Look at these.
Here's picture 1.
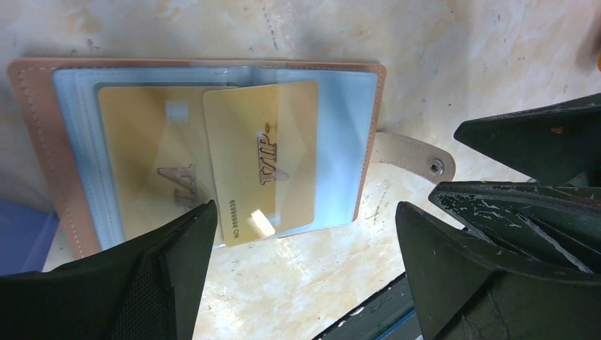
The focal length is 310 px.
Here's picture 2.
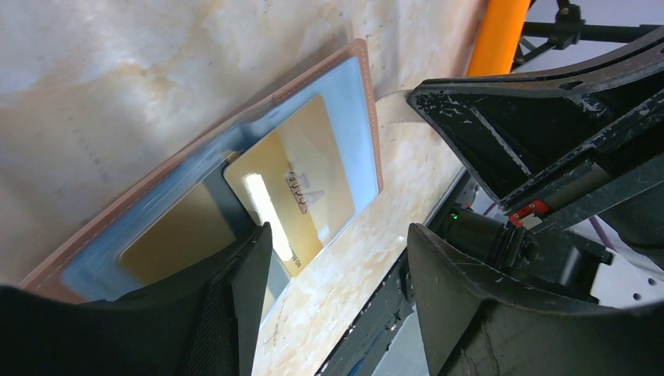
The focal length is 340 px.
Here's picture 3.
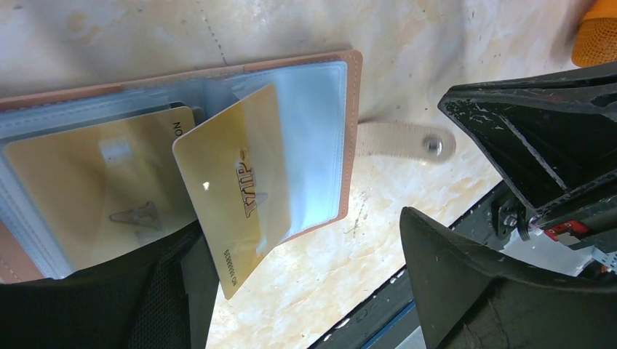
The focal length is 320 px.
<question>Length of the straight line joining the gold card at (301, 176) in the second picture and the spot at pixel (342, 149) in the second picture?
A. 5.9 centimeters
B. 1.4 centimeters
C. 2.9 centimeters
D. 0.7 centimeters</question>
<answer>C. 2.9 centimeters</answer>
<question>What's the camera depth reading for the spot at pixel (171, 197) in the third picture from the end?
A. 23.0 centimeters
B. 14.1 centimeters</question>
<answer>B. 14.1 centimeters</answer>
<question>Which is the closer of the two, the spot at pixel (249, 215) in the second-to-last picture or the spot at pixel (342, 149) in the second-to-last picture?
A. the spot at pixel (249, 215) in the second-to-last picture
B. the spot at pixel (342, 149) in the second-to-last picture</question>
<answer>A. the spot at pixel (249, 215) in the second-to-last picture</answer>
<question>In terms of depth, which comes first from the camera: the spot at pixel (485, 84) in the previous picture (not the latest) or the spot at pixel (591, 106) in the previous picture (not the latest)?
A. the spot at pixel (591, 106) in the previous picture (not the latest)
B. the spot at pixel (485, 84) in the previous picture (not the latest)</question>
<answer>A. the spot at pixel (591, 106) in the previous picture (not the latest)</answer>
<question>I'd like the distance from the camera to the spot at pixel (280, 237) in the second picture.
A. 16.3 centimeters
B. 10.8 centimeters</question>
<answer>A. 16.3 centimeters</answer>
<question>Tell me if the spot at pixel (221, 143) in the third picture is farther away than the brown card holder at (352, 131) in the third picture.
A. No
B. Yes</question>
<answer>A. No</answer>
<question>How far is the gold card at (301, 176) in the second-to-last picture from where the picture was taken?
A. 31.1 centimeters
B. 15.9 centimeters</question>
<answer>B. 15.9 centimeters</answer>
